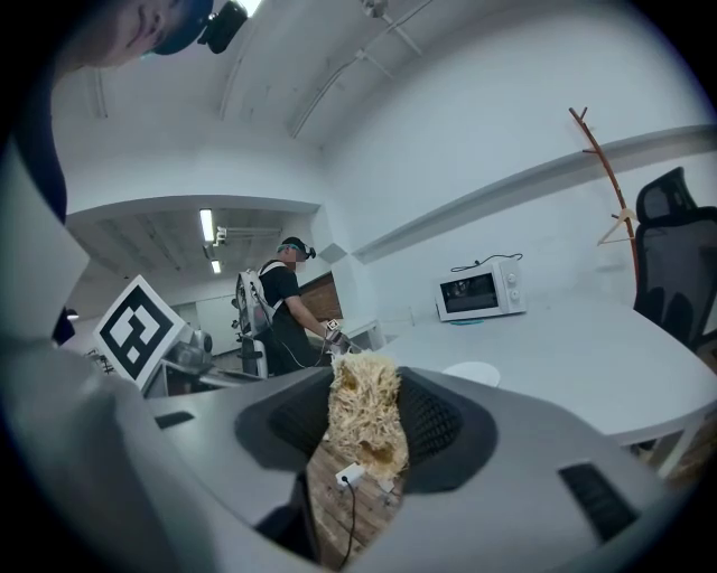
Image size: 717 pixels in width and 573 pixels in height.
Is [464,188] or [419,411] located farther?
[464,188]

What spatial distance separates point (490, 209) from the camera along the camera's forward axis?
936 millimetres

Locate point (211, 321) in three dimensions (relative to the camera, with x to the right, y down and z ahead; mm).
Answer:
(-4354, 1078, 3858)

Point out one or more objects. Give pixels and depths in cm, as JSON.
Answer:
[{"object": "plate", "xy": [471, 373], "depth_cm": 35.0}]

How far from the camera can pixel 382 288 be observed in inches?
69.54

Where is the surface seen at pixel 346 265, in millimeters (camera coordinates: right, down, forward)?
(-172, -206, 1846)

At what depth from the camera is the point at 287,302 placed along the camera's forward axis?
1.002 meters

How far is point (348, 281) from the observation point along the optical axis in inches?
73.05

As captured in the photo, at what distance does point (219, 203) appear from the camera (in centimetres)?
121.1

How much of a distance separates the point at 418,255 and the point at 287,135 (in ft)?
7.172

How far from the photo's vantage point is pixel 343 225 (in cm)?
183.5

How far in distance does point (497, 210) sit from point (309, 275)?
2.575 m

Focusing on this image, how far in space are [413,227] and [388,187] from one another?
0.420 metres

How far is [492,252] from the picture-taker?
97.6cm

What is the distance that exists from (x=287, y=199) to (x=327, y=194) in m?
0.505

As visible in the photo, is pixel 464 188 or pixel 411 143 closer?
pixel 464 188

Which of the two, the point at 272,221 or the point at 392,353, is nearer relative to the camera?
the point at 392,353

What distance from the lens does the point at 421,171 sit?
3.642 feet
